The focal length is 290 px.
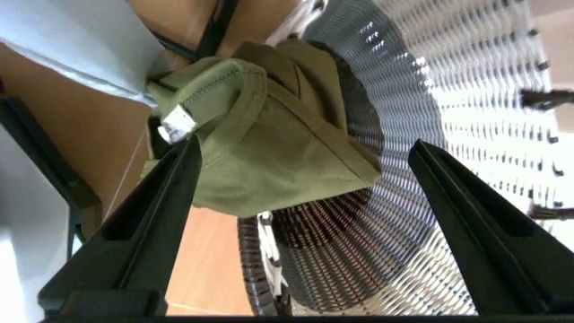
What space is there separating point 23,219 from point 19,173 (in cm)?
6.6

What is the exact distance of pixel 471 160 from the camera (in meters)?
0.406

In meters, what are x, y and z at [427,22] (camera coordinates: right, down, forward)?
(0.190, -0.187, 0.387)

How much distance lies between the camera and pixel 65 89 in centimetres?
49.6

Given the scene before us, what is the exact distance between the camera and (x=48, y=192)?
365 millimetres

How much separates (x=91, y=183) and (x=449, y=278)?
644 millimetres

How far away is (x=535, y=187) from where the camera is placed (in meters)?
0.336

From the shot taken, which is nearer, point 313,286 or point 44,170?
point 44,170

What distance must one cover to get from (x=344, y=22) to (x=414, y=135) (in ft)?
0.737

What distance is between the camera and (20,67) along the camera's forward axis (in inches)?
18.45

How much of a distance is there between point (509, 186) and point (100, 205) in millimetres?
652

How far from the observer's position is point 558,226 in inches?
12.24

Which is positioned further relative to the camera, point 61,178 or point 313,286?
point 313,286

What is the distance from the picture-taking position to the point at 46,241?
384 mm

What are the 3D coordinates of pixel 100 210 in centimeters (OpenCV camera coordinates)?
(-33.2, 8.6, 50.9)

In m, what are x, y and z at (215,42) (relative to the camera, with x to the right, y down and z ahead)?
(-0.144, -0.243, 0.586)

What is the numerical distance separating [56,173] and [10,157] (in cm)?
4.9

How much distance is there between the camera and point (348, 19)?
1.562 feet

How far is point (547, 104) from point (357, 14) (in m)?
0.283

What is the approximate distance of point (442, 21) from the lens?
1.213 ft
